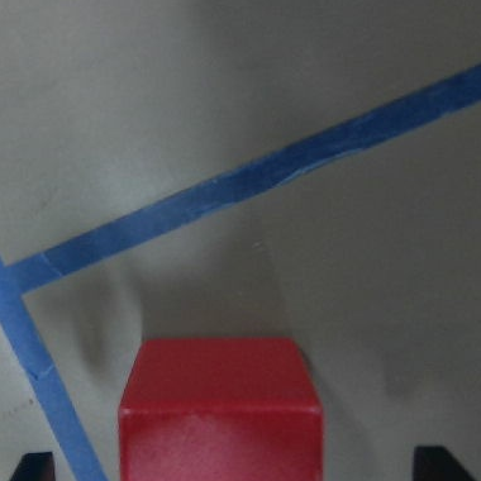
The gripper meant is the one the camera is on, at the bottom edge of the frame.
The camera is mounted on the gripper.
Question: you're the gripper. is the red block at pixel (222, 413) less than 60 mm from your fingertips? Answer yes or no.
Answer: yes

